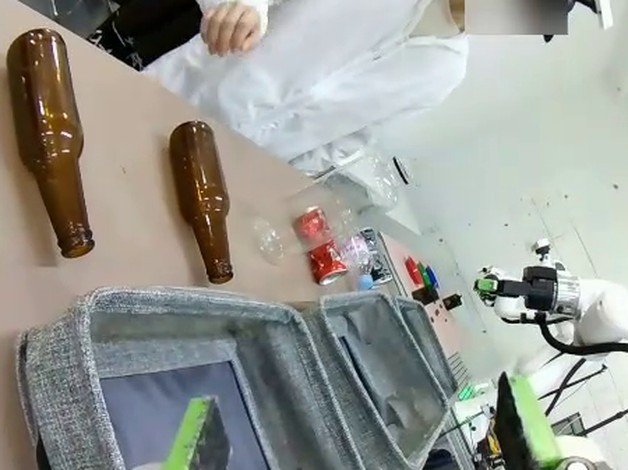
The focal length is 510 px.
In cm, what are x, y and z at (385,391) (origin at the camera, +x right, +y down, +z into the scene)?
(11.2, 24.5, 76.2)

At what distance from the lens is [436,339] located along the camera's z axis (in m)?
1.063

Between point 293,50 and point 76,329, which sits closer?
point 76,329

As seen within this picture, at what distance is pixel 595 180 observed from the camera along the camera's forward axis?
2897 millimetres

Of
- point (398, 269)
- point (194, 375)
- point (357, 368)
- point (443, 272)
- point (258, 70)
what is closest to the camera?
point (194, 375)

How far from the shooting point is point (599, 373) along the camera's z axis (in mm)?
2679

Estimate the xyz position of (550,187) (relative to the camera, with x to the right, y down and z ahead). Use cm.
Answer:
(152.1, -32.3, 301.9)

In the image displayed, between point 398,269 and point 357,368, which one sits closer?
point 357,368

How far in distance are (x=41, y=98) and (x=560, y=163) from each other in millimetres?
3240

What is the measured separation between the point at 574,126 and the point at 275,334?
314.4 cm

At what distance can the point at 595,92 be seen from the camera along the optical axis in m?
2.918

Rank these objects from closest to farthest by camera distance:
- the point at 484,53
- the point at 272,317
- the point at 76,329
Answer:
the point at 76,329, the point at 272,317, the point at 484,53

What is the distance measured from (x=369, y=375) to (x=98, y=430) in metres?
0.582

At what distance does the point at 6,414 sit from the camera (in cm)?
24.2

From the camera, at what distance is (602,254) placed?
112.35 inches

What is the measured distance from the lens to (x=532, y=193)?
3.066 metres

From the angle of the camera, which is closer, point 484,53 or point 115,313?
point 115,313

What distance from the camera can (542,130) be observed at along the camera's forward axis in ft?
10.040

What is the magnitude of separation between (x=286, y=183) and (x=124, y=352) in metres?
0.564

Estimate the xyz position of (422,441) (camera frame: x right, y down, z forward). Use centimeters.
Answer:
(13.8, 26.6, 60.5)

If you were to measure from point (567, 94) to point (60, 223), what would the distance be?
339.0 centimetres

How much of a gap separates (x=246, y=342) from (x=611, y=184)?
3101 mm

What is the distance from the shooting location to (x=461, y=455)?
179.7 cm
